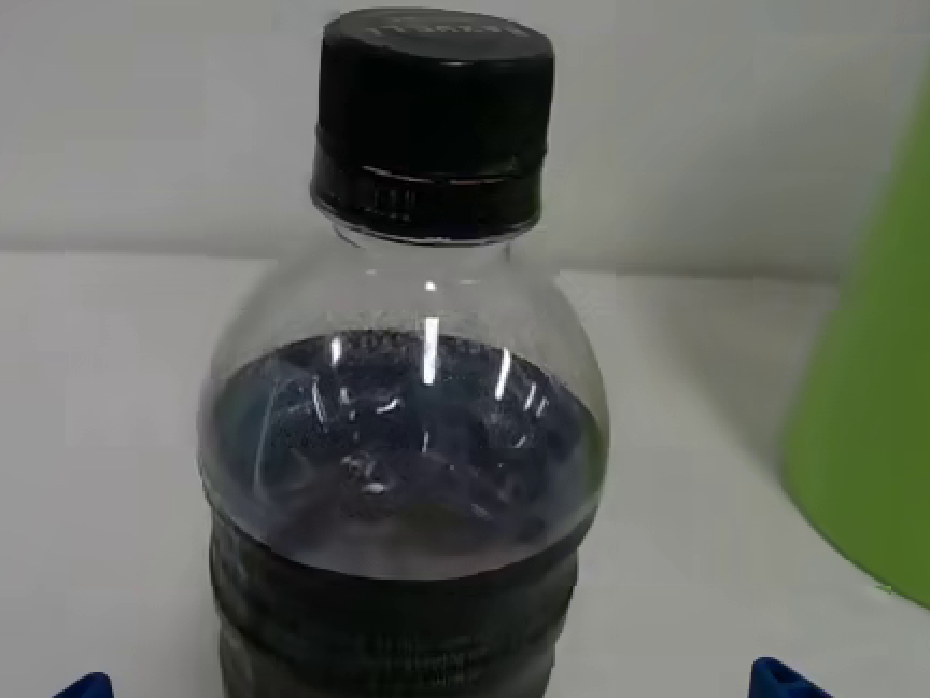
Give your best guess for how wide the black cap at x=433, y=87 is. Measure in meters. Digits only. 0.030
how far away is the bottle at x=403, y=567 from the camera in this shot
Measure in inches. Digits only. 4.8
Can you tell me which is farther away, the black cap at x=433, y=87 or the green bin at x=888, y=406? green bin
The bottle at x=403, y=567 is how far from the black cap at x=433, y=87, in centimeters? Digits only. 6.4
